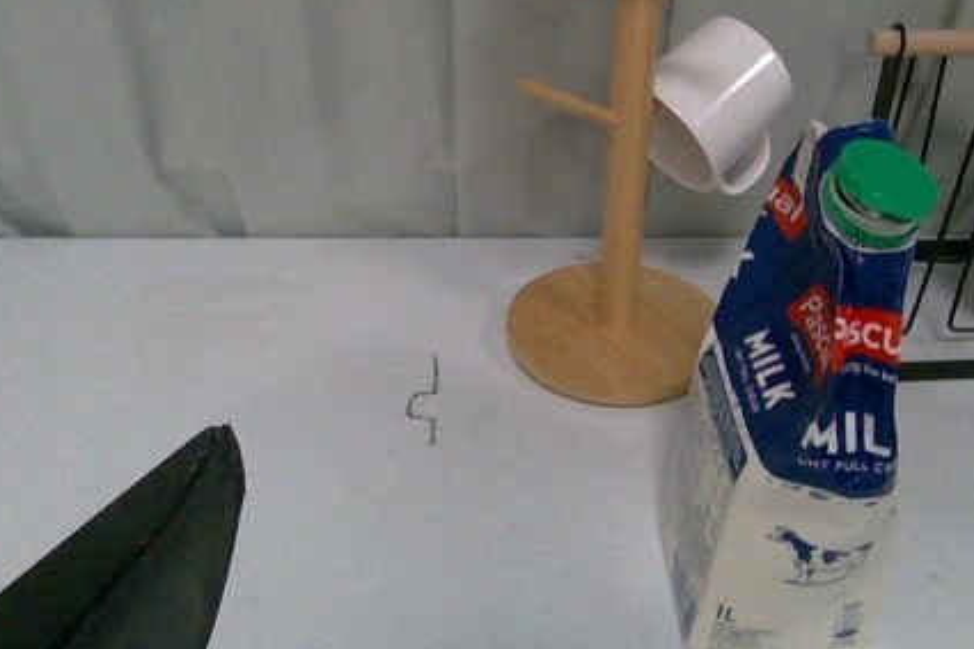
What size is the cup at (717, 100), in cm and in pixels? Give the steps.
Physical size ≈ 9.1 cm
Endpoints: (686, 187), (744, 25)
Size in pixels = √((744 - 686)² + (187 - 25)²) = 172 px
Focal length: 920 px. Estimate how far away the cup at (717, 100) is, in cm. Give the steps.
Depth = focal length × physical size / size in pixels = 920 × 9.1 / 172 = 48.7 cm
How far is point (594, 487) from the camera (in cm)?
44.6
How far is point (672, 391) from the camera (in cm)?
49.1
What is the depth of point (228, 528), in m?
0.097
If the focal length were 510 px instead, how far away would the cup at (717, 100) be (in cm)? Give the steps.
Depth = focal length × physical size / size in pixels = 510 × 9.1 / 172 = 27.0 cm
